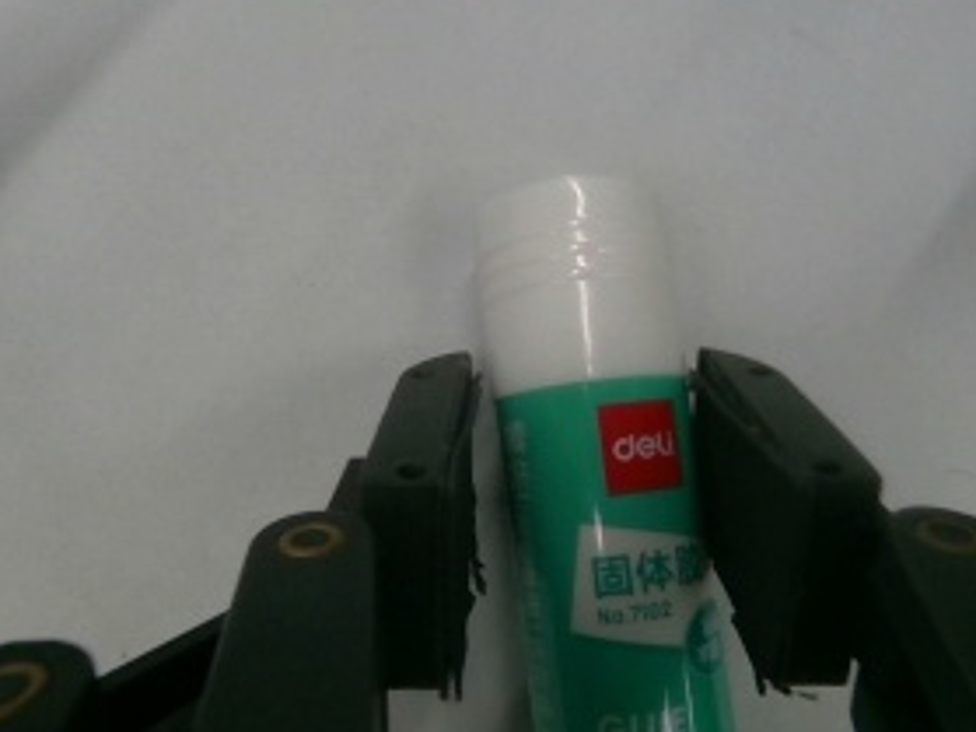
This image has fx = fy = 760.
Is the white ribbed cap small enough across to fit a 0.4 inches opening? Yes or no? Answer: no
